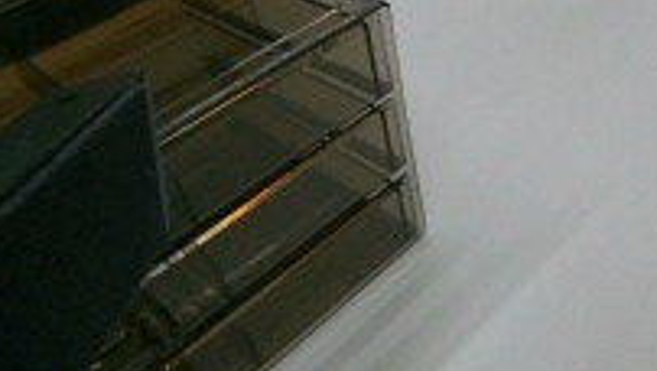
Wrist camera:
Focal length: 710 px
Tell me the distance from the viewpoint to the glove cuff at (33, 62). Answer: not in this picture
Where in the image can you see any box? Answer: (180, 128)
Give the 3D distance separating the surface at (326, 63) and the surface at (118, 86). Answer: 131 millimetres
